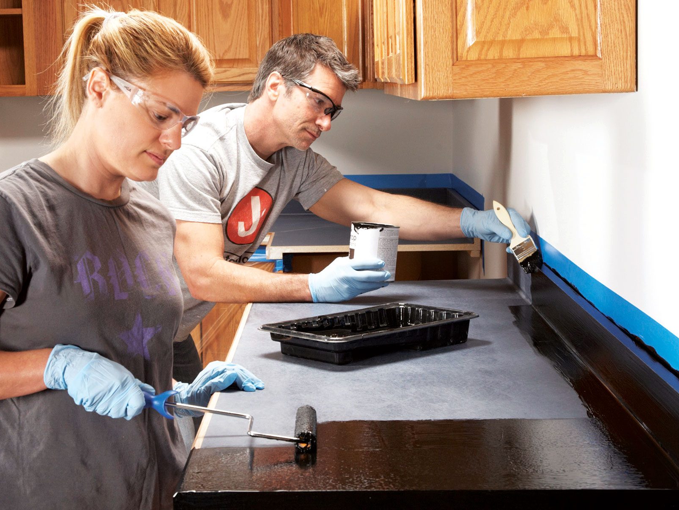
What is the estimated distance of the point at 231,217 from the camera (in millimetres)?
2059

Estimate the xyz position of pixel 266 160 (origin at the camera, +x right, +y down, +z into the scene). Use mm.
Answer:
(-211, -271, 2108)

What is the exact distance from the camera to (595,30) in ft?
3.77

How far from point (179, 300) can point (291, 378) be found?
257 millimetres

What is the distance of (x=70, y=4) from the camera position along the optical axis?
10.3 feet

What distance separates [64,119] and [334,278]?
745 mm

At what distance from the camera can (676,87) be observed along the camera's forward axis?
0.99m

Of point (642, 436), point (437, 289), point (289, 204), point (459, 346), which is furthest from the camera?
point (289, 204)

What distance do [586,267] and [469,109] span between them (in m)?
1.73

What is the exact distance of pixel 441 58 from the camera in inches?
46.2

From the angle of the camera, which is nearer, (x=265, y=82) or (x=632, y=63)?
(x=632, y=63)

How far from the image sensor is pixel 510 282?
2009 millimetres

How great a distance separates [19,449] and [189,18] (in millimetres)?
2339

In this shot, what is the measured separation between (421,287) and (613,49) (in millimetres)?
947

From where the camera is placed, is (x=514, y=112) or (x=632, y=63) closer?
(x=632, y=63)

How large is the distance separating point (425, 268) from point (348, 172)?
896mm

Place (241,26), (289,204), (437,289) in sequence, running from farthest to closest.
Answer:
1. (289,204)
2. (241,26)
3. (437,289)

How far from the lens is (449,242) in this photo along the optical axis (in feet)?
8.66

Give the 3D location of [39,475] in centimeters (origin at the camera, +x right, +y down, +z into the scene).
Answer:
(-46, 34, 113)

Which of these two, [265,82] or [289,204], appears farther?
[289,204]

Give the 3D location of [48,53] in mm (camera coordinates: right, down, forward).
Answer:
(-1255, -867, 3180)

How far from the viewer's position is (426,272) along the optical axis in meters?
3.02

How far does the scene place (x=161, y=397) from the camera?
112 centimetres
